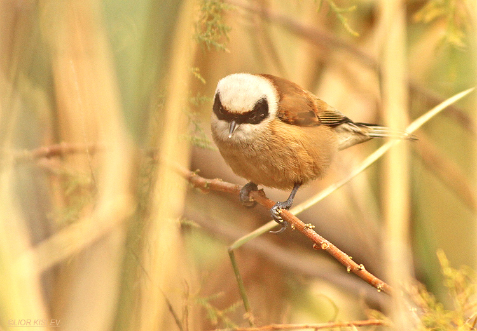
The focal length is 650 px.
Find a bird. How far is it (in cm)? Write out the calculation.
Position in the image: (281, 134)
Edges: (210, 121), (414, 138)
Size in the image = √((414 − 210)² + (138 − 121)²) = 205 px
Real size ≈ 7.4 cm
Distance from the camera = focal length × real size ÷ size in the image = 650 × 7.4 ÷ 205 = 23.5 cm
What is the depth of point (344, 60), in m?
0.27
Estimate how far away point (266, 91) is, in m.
0.23
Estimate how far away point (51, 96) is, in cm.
17.1
